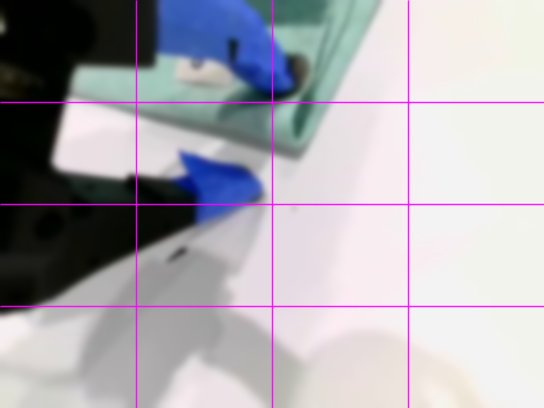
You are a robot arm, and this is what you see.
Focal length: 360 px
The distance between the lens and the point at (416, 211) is 100 mm.
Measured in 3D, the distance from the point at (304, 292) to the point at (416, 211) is 40 mm.
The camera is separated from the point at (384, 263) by 99 mm.
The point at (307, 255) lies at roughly 105 mm from the camera.
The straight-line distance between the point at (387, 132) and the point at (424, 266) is 43 mm.
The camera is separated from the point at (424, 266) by 96 mm.
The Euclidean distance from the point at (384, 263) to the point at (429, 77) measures 60 mm.
